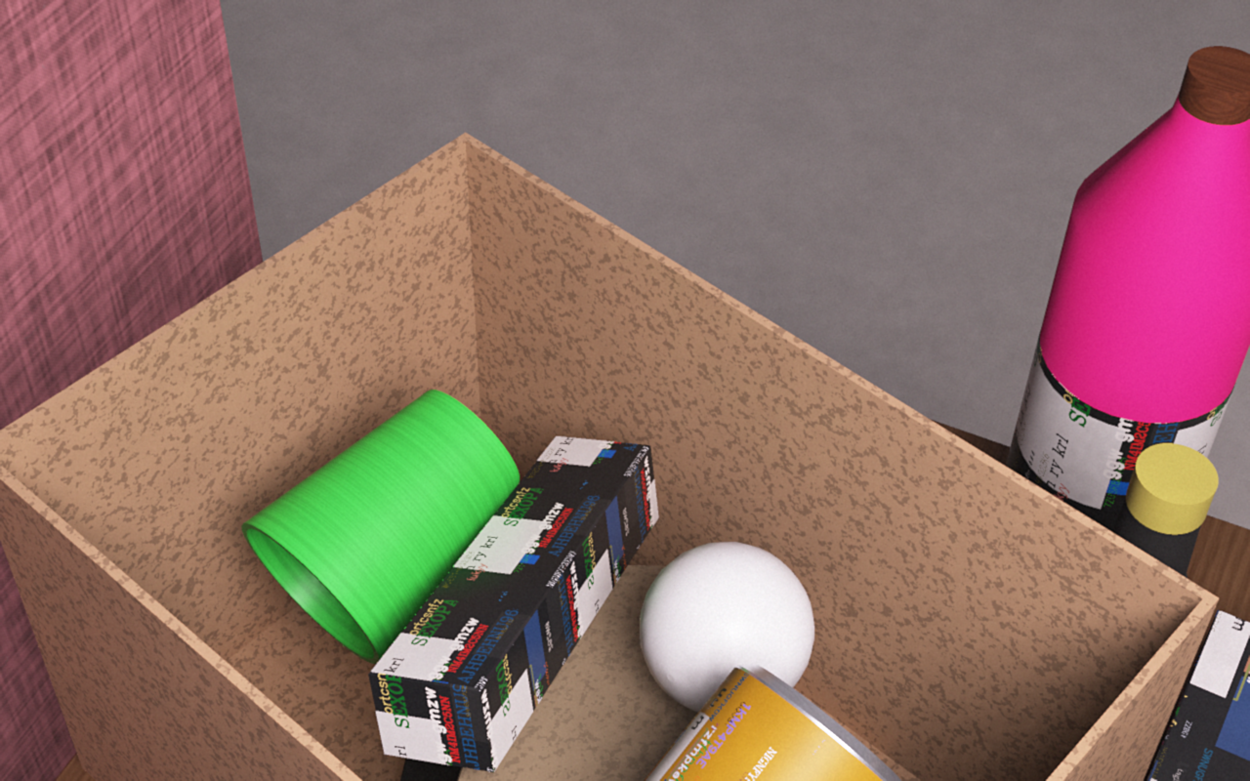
Set the gripper width for the box at (515, 605): how wide is it?
The real-world width of the box at (515, 605) is close to 2.3 inches.
Set the gripper width for the cup at (385, 521): how wide is it?
The real-world width of the cup at (385, 521) is close to 2.6 inches.
How long would a straight line from the cup at (385, 521) to the bottle at (1145, 299) be?
The straight-line distance between the cup at (385, 521) and the bottle at (1145, 299) is 12.6 inches.
